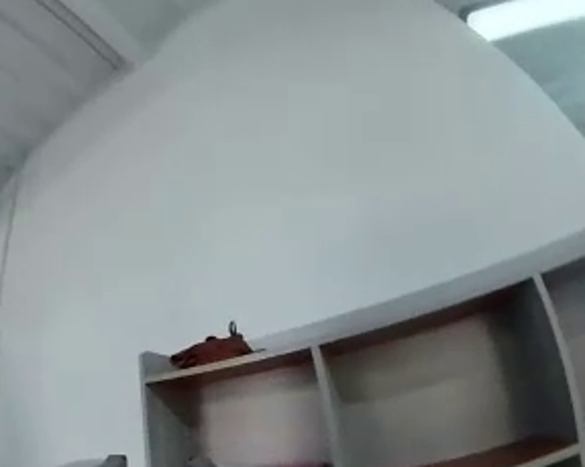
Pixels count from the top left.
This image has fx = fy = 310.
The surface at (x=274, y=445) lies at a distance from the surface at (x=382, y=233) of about 440 mm.
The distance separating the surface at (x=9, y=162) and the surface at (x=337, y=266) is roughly 2205 mm.
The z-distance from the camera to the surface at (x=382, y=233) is 643 mm.
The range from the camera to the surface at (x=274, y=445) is 477 mm.
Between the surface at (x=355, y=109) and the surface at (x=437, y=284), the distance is 449 mm.
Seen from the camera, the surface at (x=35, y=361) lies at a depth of 758 mm.
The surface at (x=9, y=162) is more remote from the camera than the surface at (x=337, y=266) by 880 mm.
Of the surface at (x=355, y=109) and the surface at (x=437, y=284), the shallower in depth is the surface at (x=437, y=284).
